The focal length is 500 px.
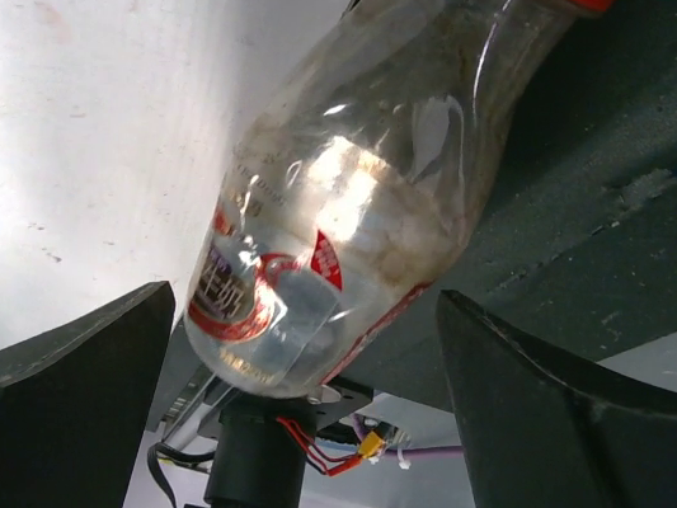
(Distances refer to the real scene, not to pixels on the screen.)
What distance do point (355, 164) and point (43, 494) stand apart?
0.083 metres

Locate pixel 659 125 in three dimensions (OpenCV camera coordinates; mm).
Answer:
(79, -32, 123)

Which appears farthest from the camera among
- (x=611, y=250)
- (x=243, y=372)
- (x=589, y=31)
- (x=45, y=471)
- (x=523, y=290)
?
(x=523, y=290)

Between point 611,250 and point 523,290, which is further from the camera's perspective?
point 523,290

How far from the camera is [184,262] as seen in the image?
21.4 centimetres

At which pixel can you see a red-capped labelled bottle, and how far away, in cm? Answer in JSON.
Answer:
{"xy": [347, 184], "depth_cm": 10.7}

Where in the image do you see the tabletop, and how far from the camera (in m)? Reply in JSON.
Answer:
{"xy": [69, 83], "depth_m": 0.140}

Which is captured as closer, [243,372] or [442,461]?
[243,372]

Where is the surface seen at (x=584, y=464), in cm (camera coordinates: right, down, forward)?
(3.2, 2.7, 6.6)

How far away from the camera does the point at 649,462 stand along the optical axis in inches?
2.12

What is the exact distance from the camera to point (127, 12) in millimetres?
119

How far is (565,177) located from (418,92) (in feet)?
0.225

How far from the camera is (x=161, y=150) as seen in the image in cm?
15.8

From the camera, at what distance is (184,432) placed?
46.5cm

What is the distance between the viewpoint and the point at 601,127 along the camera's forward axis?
12.7cm

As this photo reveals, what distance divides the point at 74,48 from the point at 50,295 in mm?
175

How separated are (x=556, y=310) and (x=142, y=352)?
0.153 metres

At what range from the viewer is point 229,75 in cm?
13.1

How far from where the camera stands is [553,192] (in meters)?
0.147
